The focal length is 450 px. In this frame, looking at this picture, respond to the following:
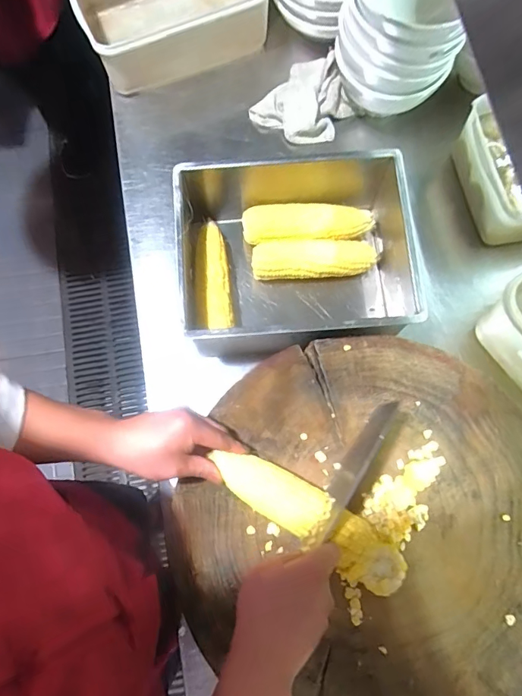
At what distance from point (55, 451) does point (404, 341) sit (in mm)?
425

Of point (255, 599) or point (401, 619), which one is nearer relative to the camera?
point (255, 599)

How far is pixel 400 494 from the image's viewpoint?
0.520 metres

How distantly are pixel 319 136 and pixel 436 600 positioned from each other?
0.699 meters

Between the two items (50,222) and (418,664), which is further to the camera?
(50,222)

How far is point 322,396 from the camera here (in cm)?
55.5

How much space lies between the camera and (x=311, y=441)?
21.13 inches

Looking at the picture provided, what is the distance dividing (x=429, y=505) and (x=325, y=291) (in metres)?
0.345

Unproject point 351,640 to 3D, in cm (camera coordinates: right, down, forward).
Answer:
(10.1, 32.4, 47.0)

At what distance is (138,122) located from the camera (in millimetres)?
787

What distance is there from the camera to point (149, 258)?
711 mm

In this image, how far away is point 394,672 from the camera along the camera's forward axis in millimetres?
456

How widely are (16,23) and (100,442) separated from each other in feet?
3.542

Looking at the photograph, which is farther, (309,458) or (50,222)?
(50,222)

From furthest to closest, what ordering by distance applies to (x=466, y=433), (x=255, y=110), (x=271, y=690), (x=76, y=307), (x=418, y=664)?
(x=76, y=307) → (x=255, y=110) → (x=466, y=433) → (x=418, y=664) → (x=271, y=690)

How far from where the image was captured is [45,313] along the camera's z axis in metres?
1.554

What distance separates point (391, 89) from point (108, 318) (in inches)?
45.14

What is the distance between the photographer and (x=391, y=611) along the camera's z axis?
0.483 meters

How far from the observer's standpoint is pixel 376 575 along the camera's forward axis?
0.477 meters

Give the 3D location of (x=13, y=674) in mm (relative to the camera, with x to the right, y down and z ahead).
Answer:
(-137, 180, 229)

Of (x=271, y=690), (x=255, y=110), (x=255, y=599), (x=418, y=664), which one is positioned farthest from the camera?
(x=255, y=110)

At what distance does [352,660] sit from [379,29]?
0.780 m

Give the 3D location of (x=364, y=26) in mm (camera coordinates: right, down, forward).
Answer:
(139, -429, 642)
